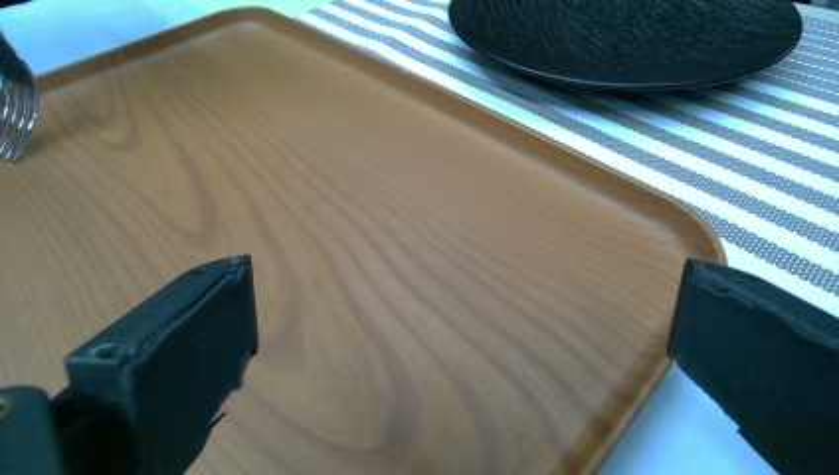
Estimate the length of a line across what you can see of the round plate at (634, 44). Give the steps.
Real size: about 17.5 cm
Edge pixels: (467, 45), (794, 45)
Size in the image = 794 - 467 = 327 px
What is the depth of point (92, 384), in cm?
5.4
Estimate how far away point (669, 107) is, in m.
0.238
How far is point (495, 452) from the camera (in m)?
0.125
